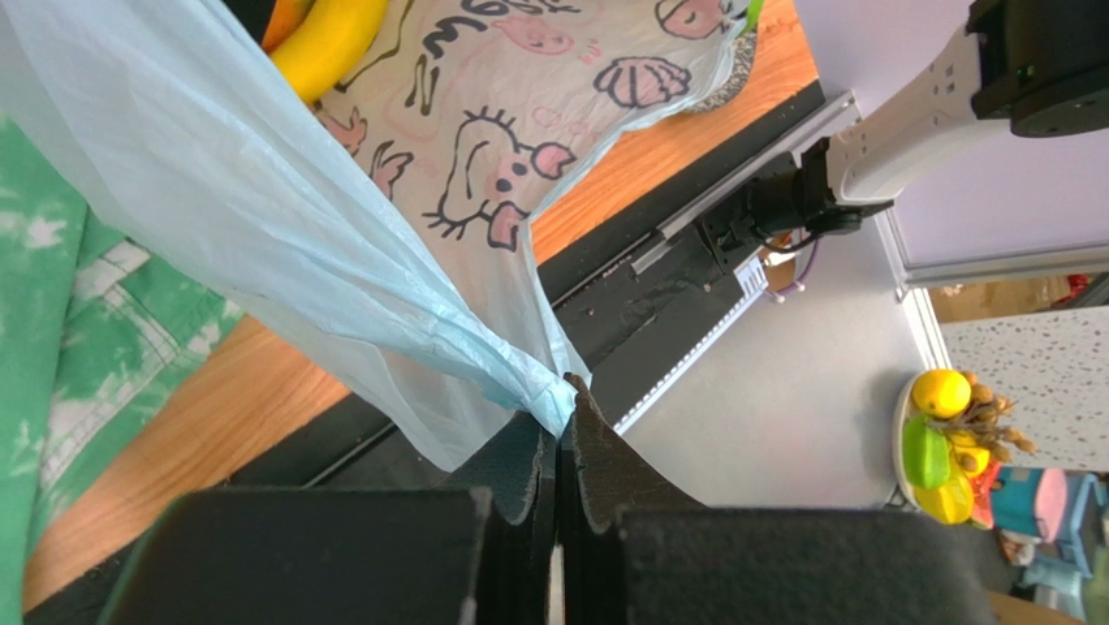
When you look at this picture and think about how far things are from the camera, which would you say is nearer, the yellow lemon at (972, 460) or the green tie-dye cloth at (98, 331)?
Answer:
the green tie-dye cloth
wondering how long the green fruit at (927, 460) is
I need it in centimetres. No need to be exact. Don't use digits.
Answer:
nine centimetres
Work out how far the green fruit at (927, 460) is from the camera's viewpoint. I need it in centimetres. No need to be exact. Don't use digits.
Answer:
seventy-four centimetres
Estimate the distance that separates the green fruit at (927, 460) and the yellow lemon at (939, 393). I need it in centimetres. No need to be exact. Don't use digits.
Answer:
nine centimetres
